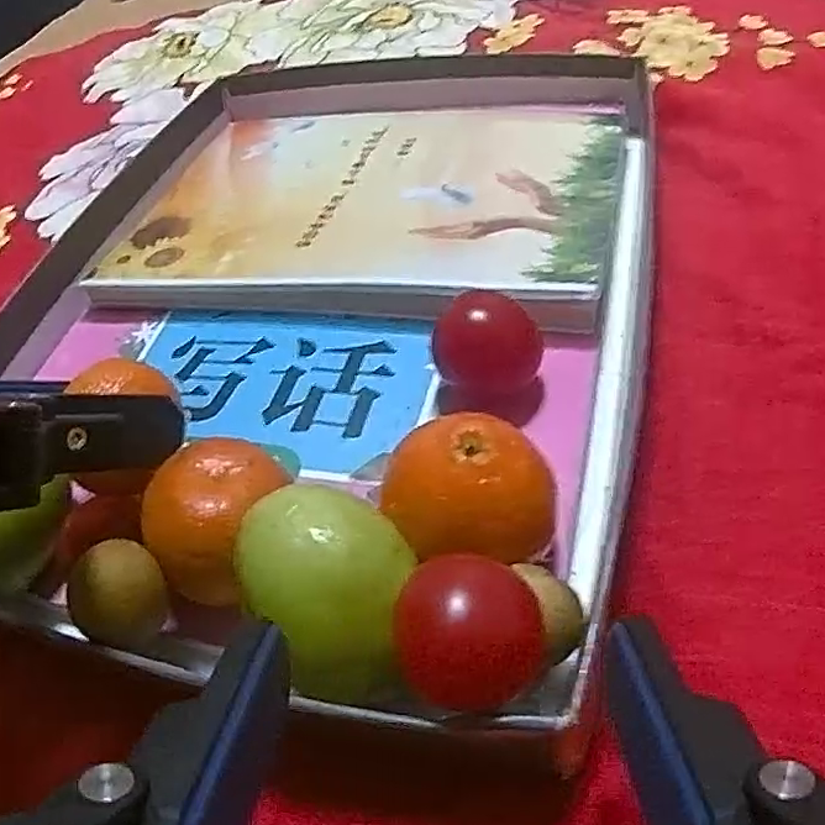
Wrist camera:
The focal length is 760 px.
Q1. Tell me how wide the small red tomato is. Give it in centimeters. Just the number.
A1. 2.7

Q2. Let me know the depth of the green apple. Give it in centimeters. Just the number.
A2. 14.3

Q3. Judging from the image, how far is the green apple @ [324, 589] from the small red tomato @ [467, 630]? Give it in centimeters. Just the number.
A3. 3.1

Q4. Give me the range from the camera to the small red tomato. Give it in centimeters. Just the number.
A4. 13.0

